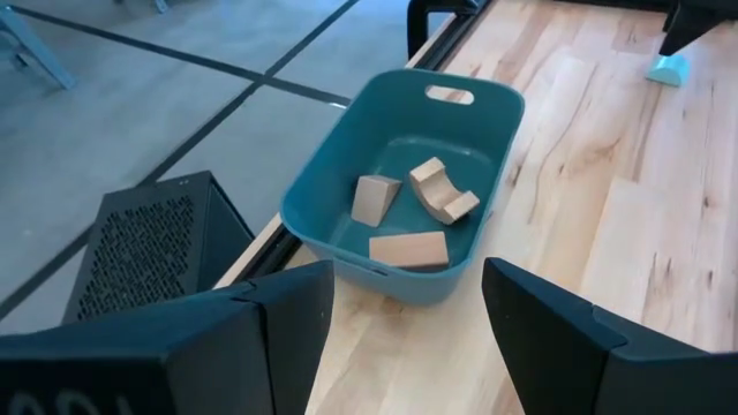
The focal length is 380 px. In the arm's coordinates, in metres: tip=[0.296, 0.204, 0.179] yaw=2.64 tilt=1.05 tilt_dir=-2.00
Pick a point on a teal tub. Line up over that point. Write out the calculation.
Teal tub: at (397, 173)
Spot straight below the gripper: below the picture
Error right in the picture ≈ -0.008 m
Error up in the picture ≈ 0.220 m
Picture right, in the arm's axes = (cos(yaw), sin(yaw)) = (cos(2.64), sin(2.64)) = (-0.877, 0.481)
Picture up, in the arm's axes = (-sin(yaw), cos(yaw)) = (-0.481, -0.877)
Move = error right × picture right + error up × picture up = -0.008 × (-0.877, 0.481) + 0.220 × (-0.481, -0.877) = (-0.099, -0.197) m
Goal = tip + move = (0.296, 0.204) + (-0.099, -0.197) = (0.197, 0.007) m
Distance to move = √((-0.099)² + (-0.197)²) = 0.220 m
Lined up before moving (within 0.02 m)? 0.220 ≥ 0.02, so no
